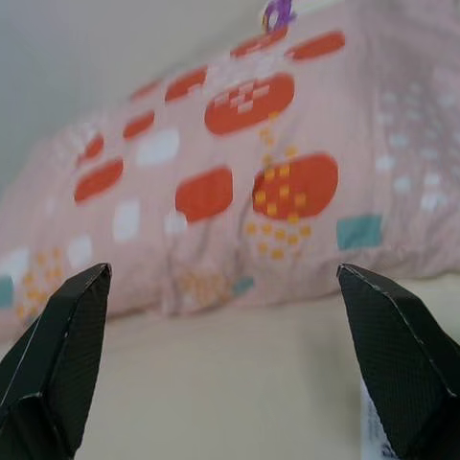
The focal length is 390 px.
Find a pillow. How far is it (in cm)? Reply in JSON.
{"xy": [211, 191], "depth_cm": 36.1}
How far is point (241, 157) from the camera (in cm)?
35.7
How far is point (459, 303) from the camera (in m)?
0.302
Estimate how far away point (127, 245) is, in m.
0.398
